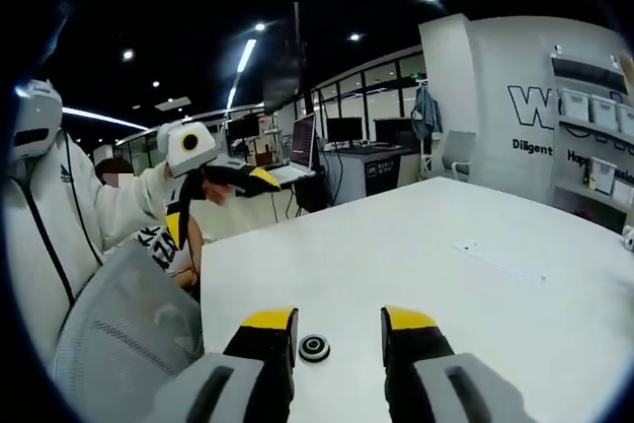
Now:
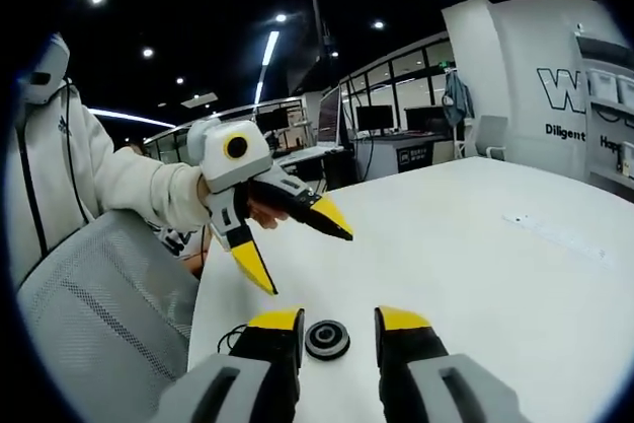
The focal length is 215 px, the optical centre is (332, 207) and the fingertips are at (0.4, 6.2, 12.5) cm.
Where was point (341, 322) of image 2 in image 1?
[324, 335]
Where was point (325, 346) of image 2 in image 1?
[314, 352]
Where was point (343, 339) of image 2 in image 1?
[325, 346]
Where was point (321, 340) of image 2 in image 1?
[310, 348]
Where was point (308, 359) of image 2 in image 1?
[301, 361]
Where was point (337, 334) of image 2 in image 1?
[321, 344]
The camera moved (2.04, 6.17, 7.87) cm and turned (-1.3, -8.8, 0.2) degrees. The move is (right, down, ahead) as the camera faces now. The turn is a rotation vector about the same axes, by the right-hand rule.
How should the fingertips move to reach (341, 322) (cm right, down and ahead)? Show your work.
Match in image 1: (324, 335)
Lens distortion: too large to triangulate
Estimated depth ≈ 21.2 cm
Right of the camera ≈ 1.1 cm
Down from the camera ≈ 12.5 cm
From the fingertips = (right, down, depth) − fingertips = (1.1, 12.5, 21.2) − (0.4, 6.2, 12.5) = (0.7, 6.3, 8.7) cm
Would closing now pinch that exact spot? no
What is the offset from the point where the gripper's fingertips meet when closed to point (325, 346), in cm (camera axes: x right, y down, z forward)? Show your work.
Match in image 1: (314, 352)
Lens distortion: too large to triangulate
Estimated depth ≈ 16.6 cm
Right of the camera ≈ -0.6 cm
Down from the camera ≈ 12.6 cm
From the fingertips = (right, down, depth) − fingertips = (-0.6, 12.6, 16.6) − (0.4, 6.2, 12.5) = (-1.0, 6.4, 4.1) cm
Would closing now pinch that exact spot? no
